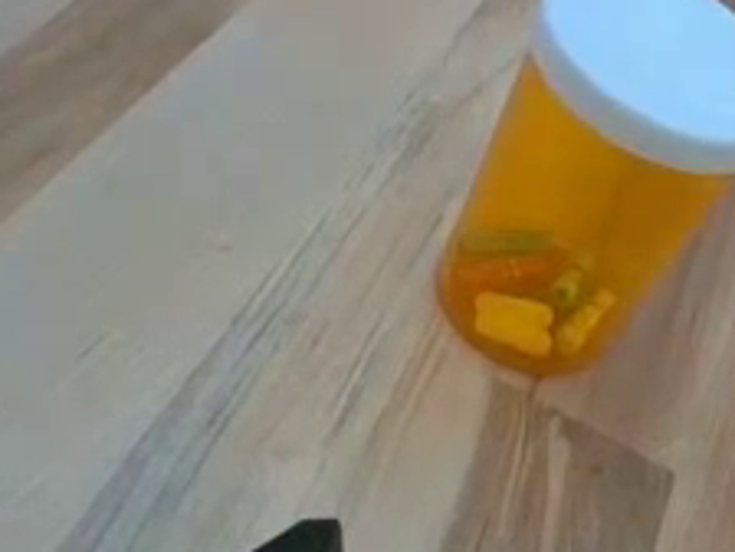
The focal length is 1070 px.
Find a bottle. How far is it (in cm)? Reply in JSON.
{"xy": [602, 169], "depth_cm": 17.1}
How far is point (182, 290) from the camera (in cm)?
19.5
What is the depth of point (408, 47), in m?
0.262
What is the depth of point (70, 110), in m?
0.211
